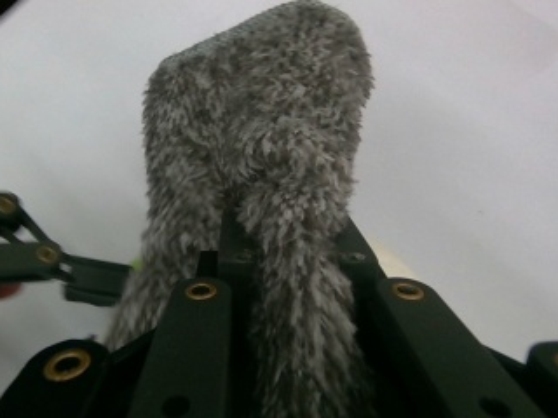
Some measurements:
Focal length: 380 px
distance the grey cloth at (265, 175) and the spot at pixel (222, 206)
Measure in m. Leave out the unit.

0.015

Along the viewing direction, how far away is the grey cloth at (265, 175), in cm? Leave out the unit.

9.2

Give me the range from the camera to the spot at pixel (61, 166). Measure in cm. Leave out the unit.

24.4

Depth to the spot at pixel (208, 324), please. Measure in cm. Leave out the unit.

6.3

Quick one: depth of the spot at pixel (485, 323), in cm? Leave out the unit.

19.4

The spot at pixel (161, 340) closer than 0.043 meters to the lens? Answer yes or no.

no

